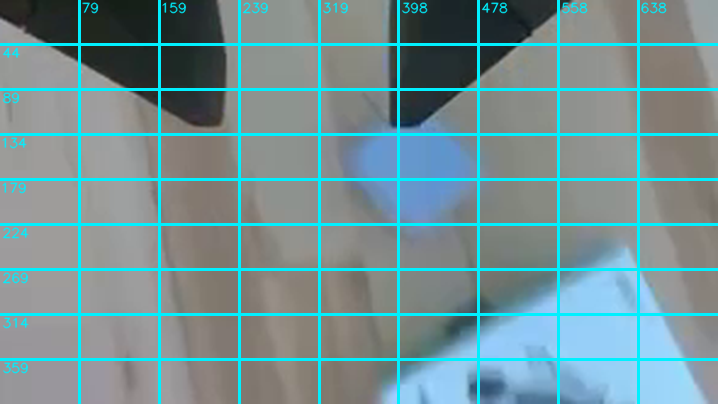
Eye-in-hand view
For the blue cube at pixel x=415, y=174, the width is 4.6 centimetres.
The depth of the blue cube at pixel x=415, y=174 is 31.4 centimetres.
